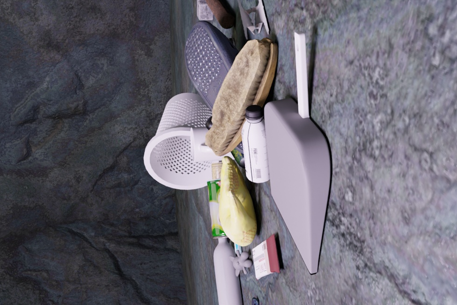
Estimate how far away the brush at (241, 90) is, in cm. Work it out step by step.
Opposite edges: (267, 38), (215, 155)
Physical size parallel to the image plane: about 18.4 cm
Size in pixels = sqrt((267 - 215)^2 + (155 - 38)^2) = 128 px
Focal length: about 430 px
Depth = focal length * physical size / size in pixels = 430 * 18.4 / 128 = 61.8 cm
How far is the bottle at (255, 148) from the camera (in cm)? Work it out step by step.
Opposite edges: (251, 104), (258, 183)
Physical size parallel to the image plane: about 11.2 cm
Size in pixels = sqrt((258 - 251)^2 + (183 - 104)^2) = 79 px
Depth = focal length * physical size / size in pixels = 430 * 11.2 / 79 = 61.0 cm
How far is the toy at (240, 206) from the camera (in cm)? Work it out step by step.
Opposite edges: (223, 156), (244, 246)
Physical size parallel to the image plane: about 16.6 cm
Size in pixels = sqrt((244 - 223)^2 + (246 - 156)^2) = 92 px
Depth = focal length * physical size / size in pixels = 430 * 16.6 / 92 = 77.6 cm
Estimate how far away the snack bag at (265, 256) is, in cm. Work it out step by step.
Opposite edges: (272, 234), (278, 272)
Physical size parallel to the image plane: about 6.3 cm
Size in pixels = sqrt((278 - 272)^2 + (272 - 234)^2) = 38 px
Depth = focal length * physical size / size in pixels = 430 * 6.3 / 38 = 71.3 cm
